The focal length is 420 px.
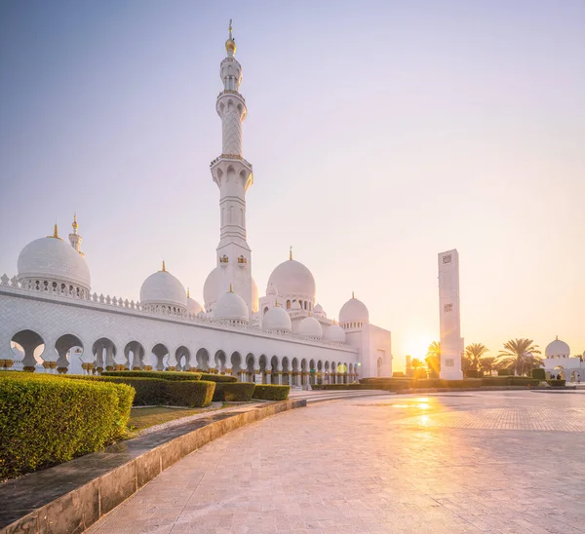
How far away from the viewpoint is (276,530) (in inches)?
135

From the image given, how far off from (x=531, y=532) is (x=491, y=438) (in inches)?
198

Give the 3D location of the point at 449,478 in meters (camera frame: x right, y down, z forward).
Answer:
(1.86, 2.50, 5.00)

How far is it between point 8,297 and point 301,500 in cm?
2132

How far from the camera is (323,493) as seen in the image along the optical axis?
4.46 metres

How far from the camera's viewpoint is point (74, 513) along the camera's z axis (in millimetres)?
3287

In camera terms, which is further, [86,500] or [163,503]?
[163,503]

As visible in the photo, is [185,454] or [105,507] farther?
[185,454]

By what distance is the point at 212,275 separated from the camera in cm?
5384

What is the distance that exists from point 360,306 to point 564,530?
5953 cm

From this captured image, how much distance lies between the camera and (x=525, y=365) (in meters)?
53.5

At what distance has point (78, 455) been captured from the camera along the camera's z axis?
15.7 ft

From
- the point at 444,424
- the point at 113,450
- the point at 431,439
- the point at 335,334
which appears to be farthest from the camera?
the point at 335,334

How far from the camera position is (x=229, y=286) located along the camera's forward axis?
42.4 meters

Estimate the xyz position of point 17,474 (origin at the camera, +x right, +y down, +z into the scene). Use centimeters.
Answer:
(-254, 191, 390)

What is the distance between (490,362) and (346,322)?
784 inches

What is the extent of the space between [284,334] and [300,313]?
11.9 m

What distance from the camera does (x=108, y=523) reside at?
362 cm

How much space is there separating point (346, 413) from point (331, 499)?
9.49 meters

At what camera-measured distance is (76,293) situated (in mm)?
25188

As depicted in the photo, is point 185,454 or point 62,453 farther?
point 185,454

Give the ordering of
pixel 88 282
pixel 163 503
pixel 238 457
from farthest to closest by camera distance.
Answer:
pixel 88 282 > pixel 238 457 > pixel 163 503

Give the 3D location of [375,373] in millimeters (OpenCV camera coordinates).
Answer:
(10931, 14000, 55562)
